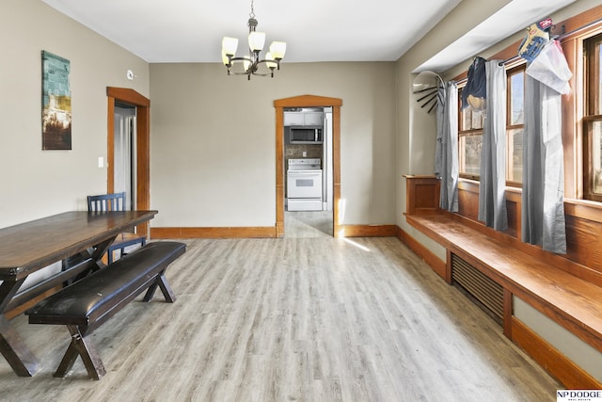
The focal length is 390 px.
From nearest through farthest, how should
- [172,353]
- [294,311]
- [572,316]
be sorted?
[572,316], [172,353], [294,311]

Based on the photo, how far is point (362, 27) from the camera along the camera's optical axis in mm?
4395

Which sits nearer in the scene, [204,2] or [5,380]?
[5,380]

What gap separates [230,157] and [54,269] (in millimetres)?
3001

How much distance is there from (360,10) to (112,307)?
3.43 metres

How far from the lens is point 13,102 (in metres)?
3.12

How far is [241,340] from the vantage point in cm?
266

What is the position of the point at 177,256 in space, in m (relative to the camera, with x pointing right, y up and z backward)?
(-1.06, -0.48, -3.36)

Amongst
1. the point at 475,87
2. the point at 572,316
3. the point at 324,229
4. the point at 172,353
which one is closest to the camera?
the point at 572,316

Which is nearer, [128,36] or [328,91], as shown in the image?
[128,36]

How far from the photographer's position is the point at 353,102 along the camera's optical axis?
5.98m

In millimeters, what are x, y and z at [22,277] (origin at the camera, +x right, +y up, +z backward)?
(-1438, -393, -2010)

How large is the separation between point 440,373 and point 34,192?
348 cm

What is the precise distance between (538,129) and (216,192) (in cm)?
445

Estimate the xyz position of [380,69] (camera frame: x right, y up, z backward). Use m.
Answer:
(1.21, 2.01, -5.95)

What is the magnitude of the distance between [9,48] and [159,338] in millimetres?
2555

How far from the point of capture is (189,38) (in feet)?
15.5

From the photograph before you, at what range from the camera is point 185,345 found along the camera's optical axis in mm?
2586

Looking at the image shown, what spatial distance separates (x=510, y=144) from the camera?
365cm

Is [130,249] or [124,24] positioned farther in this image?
[130,249]

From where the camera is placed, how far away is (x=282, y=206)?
6.09 m

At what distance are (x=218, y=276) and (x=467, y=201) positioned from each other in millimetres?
2917

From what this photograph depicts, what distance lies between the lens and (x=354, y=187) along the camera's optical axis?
20.0ft
